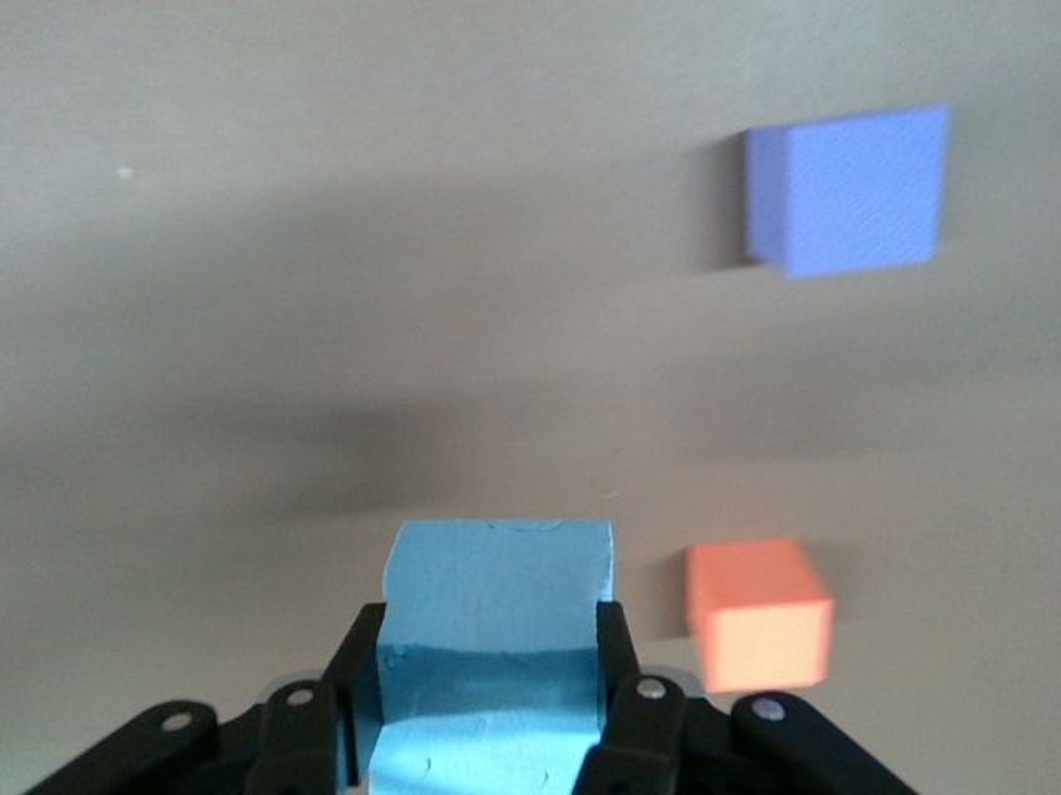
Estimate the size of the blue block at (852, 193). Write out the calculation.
Physical span ≈ 8.1 cm
Endpoints: (746, 206), (942, 182)
Apparent span = √((942 - 746)² + (206 - 182)²) = 197 px
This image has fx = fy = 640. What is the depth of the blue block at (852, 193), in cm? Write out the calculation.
Distance from the camera = focal length × physical span / apparent span = 640 × 8.1 / 197 = 26.3 cm
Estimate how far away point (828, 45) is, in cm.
29.0
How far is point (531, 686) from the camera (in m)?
0.146
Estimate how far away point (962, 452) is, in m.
0.371
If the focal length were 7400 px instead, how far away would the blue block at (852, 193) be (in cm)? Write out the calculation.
Distance from the camera = focal length × physical span / apparent span = 7400 × 8.1 / 197 = 304.3 cm
